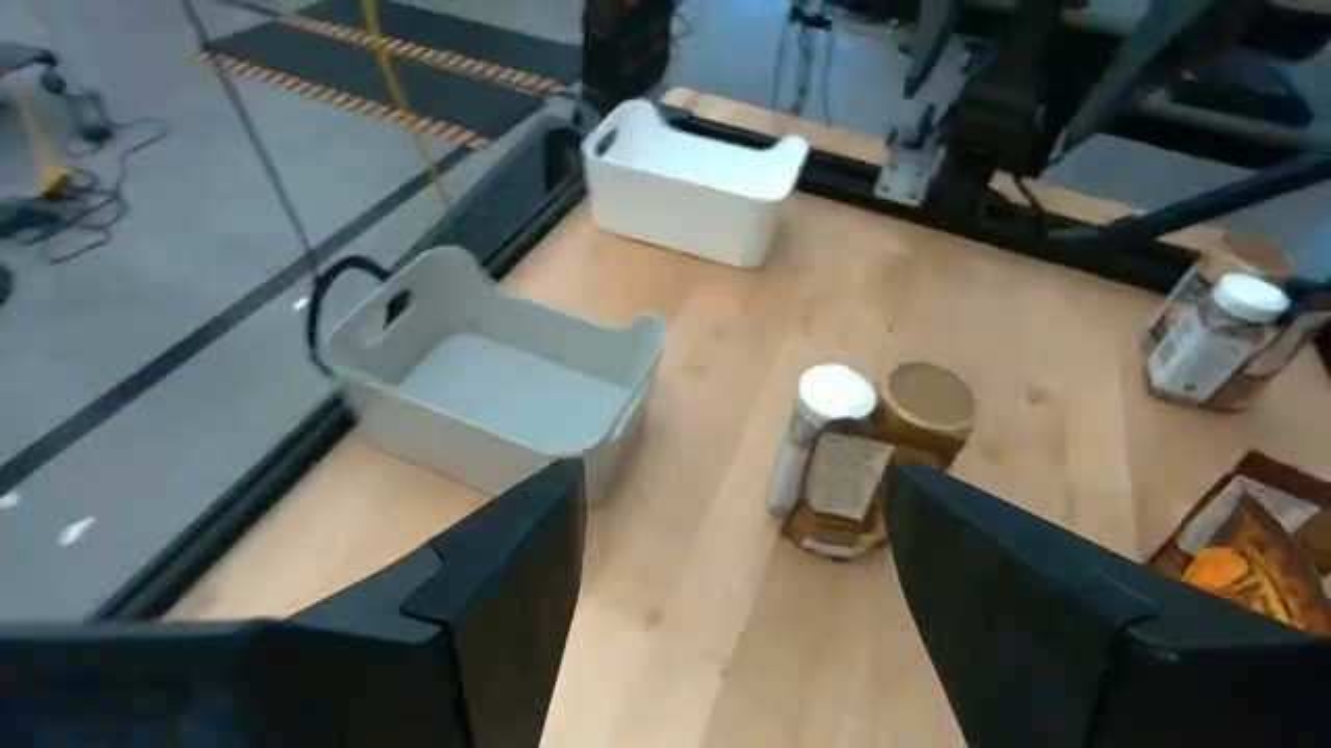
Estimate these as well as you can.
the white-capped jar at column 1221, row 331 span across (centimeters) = 6
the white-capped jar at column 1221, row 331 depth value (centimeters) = 51
